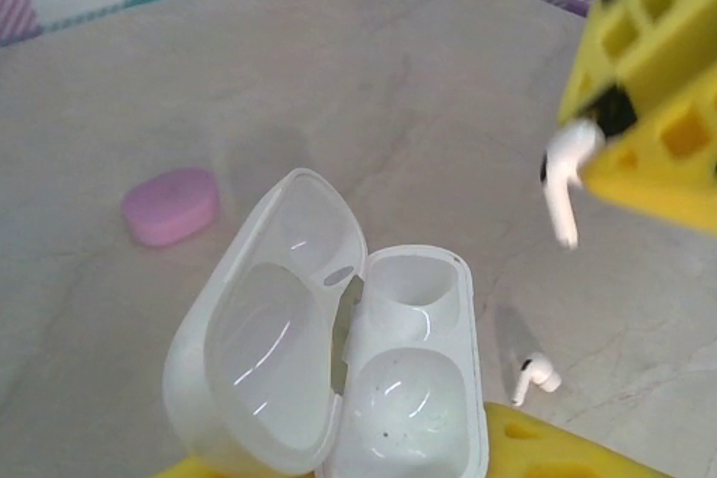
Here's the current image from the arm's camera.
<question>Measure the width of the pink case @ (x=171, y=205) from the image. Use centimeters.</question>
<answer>Close to 5.8cm.</answer>
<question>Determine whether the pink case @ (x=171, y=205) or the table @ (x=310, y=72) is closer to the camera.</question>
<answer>The pink case is the nearer one.</answer>
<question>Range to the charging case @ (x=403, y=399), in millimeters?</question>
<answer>I'd estimate 76mm.</answer>
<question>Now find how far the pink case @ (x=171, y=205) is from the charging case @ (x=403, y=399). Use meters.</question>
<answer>Close to 0.298m.</answer>
